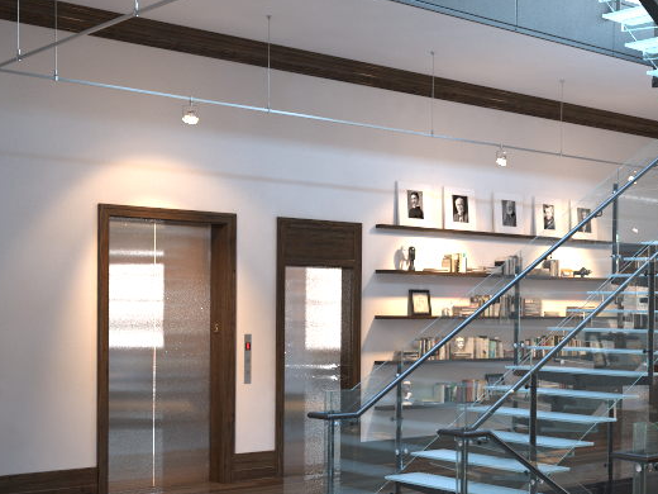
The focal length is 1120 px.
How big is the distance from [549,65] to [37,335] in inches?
235

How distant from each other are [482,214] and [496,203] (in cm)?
25

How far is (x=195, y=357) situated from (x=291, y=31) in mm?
3336

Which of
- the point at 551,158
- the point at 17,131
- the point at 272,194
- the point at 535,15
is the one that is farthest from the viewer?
the point at 551,158

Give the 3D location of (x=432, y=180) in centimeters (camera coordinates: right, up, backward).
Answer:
(120, 77, -1302)

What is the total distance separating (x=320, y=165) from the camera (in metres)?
12.1

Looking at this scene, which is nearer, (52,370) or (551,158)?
(52,370)

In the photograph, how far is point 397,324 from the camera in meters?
12.6

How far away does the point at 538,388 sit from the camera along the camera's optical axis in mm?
8401

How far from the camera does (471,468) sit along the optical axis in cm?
784

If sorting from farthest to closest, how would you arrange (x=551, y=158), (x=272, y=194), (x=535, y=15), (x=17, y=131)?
1. (x=551, y=158)
2. (x=272, y=194)
3. (x=535, y=15)
4. (x=17, y=131)

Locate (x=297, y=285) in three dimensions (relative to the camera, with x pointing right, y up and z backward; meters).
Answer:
(-0.33, -0.42, -12.07)

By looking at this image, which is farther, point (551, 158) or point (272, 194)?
point (551, 158)

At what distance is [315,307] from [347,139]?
6.03ft

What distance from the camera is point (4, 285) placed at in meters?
9.96

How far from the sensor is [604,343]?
890 centimetres

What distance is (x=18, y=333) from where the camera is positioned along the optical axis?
10.0 meters

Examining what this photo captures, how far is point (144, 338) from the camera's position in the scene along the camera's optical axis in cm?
1105

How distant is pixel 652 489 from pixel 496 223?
7.17 metres

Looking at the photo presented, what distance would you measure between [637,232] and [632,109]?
3485mm

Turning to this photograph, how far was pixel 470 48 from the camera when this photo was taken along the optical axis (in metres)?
11.4

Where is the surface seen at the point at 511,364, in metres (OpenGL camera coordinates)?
(1.71, -1.09, -10.37)

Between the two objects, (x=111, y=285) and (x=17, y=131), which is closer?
(x=17, y=131)
